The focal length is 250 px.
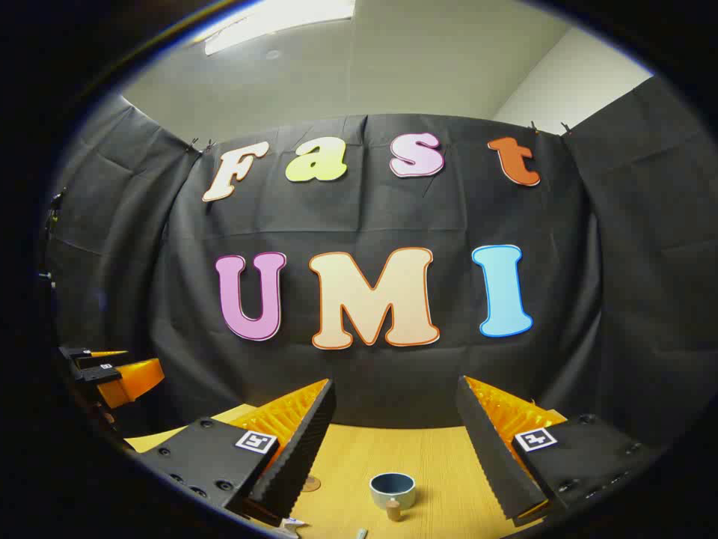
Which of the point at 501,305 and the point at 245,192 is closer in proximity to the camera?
the point at 501,305

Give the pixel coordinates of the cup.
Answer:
[392,490]

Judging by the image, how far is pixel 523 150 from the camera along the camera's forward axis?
0.716 m

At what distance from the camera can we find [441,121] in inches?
33.03

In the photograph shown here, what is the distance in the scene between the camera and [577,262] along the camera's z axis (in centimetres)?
57.1

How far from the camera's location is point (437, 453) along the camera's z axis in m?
0.426

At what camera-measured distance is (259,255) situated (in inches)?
28.82

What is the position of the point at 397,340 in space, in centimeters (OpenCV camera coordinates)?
(10.5, 22.8, 64.5)

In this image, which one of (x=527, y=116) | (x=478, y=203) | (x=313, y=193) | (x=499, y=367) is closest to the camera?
(x=499, y=367)

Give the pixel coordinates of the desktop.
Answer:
(443, 464)

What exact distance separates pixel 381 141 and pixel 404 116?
238 millimetres

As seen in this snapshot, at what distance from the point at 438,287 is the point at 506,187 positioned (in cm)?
49.1

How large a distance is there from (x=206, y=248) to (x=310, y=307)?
43.7 cm

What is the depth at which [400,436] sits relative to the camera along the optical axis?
0.545 meters

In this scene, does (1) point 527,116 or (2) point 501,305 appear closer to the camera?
(2) point 501,305

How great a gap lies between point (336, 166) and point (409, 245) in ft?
1.434

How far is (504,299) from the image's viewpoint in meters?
0.606

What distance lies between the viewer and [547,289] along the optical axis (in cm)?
57.9

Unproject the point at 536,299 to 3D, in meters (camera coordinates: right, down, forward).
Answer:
(0.541, 0.102, 0.583)
